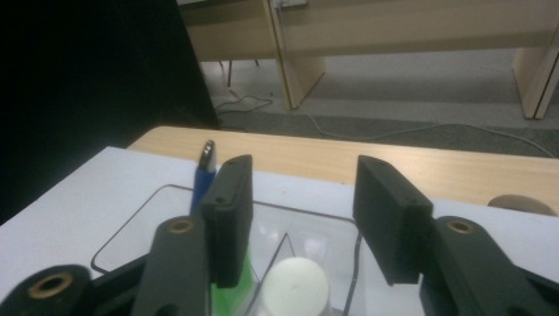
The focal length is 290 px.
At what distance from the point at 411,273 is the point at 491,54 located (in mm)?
2375

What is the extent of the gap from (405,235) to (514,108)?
5.770ft

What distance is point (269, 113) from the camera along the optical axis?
1.83 metres

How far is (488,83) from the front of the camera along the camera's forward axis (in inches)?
63.56

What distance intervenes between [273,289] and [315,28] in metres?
1.41

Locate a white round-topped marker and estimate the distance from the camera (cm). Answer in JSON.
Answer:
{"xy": [297, 282], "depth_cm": 13.1}

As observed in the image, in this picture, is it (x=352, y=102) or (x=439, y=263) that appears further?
(x=352, y=102)

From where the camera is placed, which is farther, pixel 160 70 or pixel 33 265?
pixel 160 70

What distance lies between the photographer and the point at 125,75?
94.6 centimetres

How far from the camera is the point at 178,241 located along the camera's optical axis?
6.2 centimetres

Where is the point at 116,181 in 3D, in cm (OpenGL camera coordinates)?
(-21.7, -3.1, -38.2)

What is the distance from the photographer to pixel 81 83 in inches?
32.28

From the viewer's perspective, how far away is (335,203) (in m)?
0.27

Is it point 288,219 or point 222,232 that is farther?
point 288,219

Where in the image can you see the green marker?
(234, 291)

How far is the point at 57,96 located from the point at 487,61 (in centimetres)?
224.3

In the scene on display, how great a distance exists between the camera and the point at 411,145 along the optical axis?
53.07 inches

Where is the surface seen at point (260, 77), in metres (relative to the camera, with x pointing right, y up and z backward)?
(-0.151, 0.658, -2.328)

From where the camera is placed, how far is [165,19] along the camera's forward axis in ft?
3.53
